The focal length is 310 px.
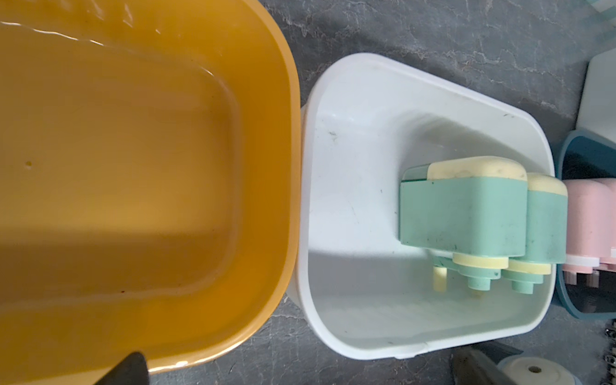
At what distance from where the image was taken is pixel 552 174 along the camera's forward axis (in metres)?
0.273

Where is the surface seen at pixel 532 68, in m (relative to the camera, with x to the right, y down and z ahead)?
(0.276, -0.143, 0.393)

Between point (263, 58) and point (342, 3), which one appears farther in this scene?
point (342, 3)

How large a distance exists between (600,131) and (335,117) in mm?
387

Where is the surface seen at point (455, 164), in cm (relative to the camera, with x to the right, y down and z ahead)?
(10.5, -1.8, 22.5)

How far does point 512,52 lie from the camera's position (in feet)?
1.222

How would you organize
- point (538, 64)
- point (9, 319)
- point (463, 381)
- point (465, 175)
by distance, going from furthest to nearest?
point (538, 64) → point (465, 175) → point (9, 319) → point (463, 381)

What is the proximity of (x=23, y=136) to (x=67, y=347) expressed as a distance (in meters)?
0.100

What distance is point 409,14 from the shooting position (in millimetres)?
295

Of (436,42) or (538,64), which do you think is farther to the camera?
(538,64)

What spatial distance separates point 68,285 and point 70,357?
5.3 centimetres

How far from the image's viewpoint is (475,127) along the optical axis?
273 mm

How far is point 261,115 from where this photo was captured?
181 mm

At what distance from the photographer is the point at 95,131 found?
166mm

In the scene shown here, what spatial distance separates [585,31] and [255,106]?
1.796ft

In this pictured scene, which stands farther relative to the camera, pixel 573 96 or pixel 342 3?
pixel 573 96

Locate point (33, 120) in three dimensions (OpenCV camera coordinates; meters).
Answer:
(-0.139, -0.034, 0.154)

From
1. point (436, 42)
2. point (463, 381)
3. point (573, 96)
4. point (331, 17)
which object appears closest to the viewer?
point (463, 381)

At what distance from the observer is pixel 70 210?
6.24 inches

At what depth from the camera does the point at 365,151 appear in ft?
0.840

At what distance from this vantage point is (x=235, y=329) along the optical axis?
13.9cm

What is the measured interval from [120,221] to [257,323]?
0.314ft

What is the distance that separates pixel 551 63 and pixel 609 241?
0.795ft
